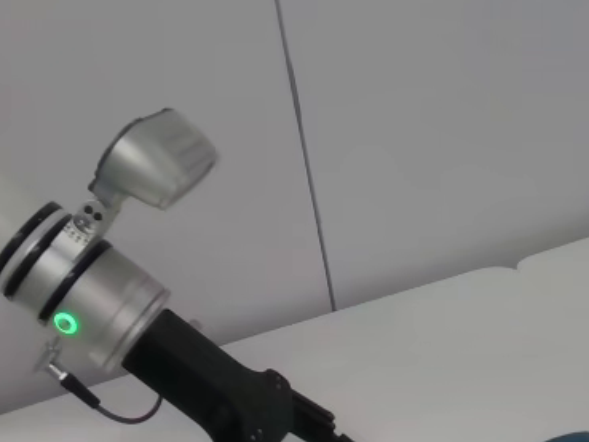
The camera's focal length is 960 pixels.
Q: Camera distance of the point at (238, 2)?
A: Around 749 mm.
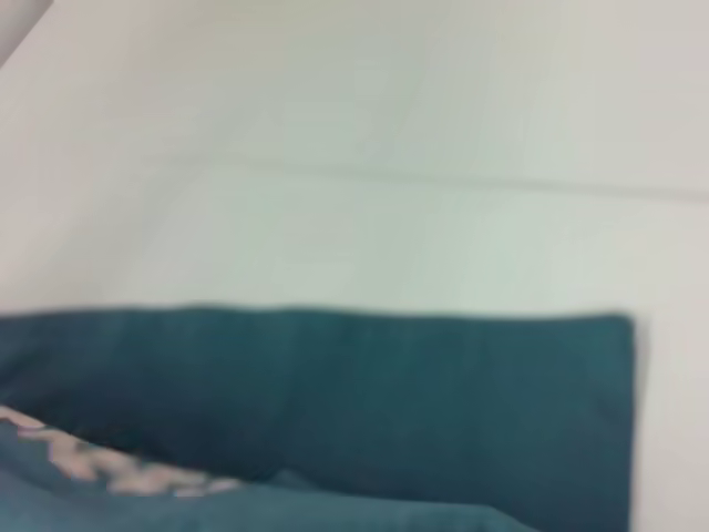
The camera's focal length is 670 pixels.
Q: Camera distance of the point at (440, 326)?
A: Around 398 mm.
